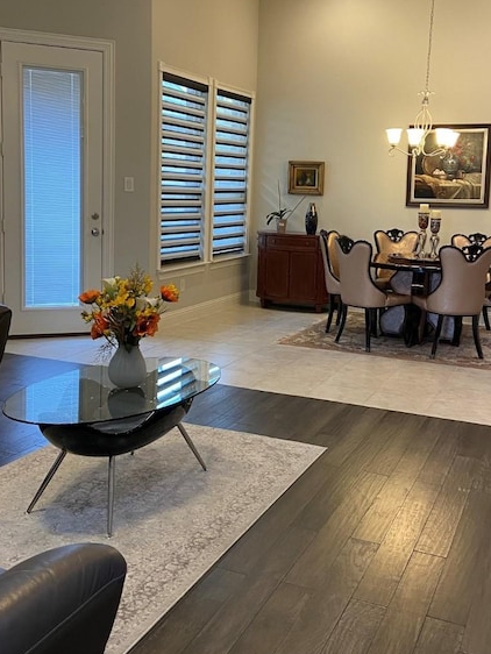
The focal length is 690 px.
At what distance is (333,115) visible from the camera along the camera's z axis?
25.2 feet

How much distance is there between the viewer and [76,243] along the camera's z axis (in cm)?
612

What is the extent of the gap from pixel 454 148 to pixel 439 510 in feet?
16.7

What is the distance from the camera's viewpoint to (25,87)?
577cm

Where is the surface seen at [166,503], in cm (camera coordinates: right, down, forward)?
(-33, 75, 302)

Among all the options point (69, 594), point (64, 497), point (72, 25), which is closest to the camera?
point (69, 594)

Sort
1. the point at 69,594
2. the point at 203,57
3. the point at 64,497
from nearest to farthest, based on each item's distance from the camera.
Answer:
the point at 69,594 < the point at 64,497 < the point at 203,57

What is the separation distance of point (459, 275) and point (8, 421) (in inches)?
143

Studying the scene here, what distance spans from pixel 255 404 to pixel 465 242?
141 inches

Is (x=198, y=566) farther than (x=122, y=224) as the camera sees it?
No

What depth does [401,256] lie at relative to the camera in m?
6.33

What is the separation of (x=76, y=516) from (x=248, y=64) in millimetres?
6163

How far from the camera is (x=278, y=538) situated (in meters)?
2.77

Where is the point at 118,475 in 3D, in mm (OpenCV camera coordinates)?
(-589, 683, 3277)

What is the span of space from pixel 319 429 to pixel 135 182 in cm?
320

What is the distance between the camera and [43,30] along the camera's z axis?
18.7 feet

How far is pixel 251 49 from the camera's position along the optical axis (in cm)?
776

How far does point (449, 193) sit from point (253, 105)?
2.50 metres

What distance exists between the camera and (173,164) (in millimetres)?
6543

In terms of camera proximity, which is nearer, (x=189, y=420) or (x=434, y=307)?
(x=189, y=420)

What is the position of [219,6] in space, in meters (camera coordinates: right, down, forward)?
(-0.27, -3.33, 6.97)

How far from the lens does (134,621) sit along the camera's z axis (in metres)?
2.24

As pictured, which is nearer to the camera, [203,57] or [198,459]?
[198,459]
